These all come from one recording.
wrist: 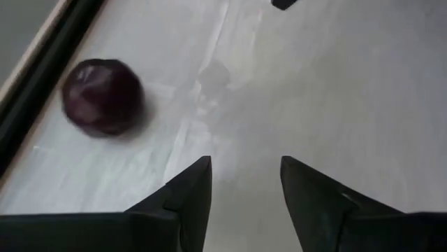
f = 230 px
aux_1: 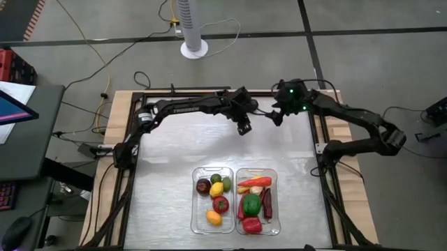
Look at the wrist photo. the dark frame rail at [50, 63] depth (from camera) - 0.216 m
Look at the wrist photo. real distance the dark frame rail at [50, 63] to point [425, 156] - 0.381 m
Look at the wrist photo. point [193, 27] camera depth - 0.248 m
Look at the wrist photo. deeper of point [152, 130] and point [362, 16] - point [362, 16]
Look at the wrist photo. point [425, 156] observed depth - 0.224 m
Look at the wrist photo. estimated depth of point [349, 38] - 0.256 m
